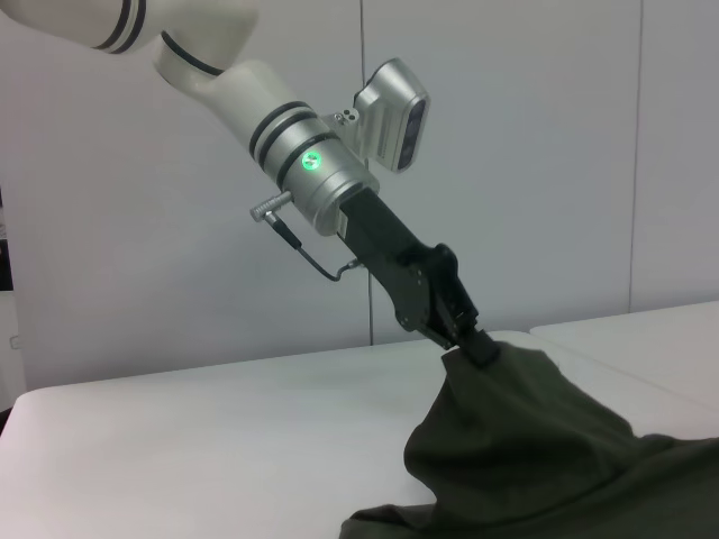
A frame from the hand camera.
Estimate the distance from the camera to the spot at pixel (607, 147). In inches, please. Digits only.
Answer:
37.1
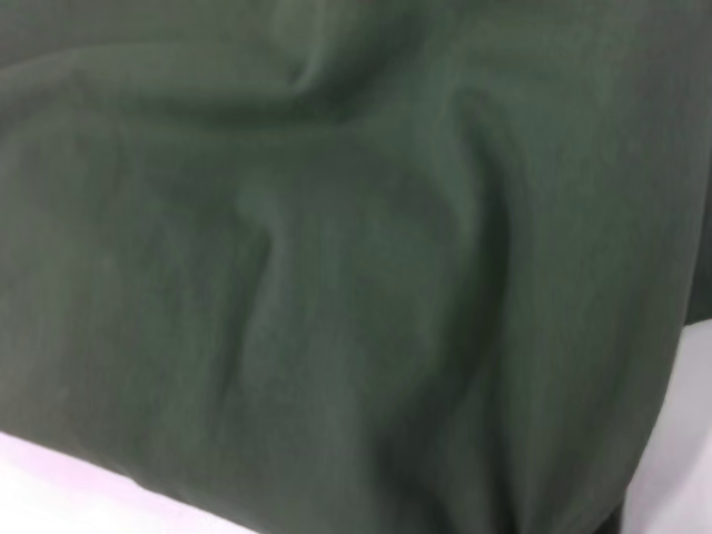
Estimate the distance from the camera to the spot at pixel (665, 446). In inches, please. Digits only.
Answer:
7.0
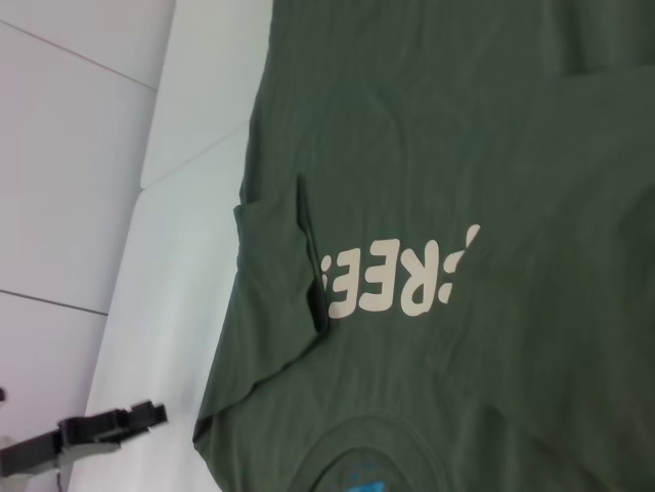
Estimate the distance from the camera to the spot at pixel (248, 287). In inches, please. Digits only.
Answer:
23.3
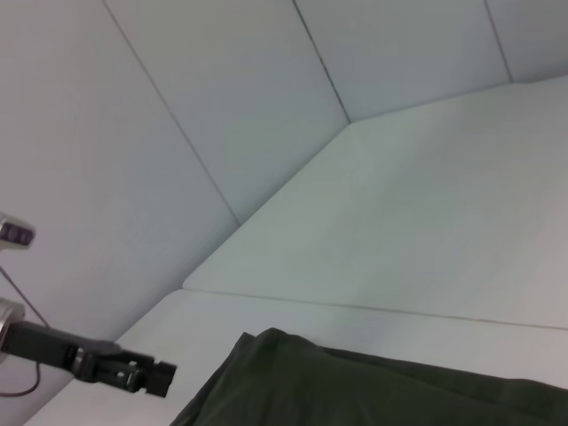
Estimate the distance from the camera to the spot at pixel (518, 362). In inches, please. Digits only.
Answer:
17.9
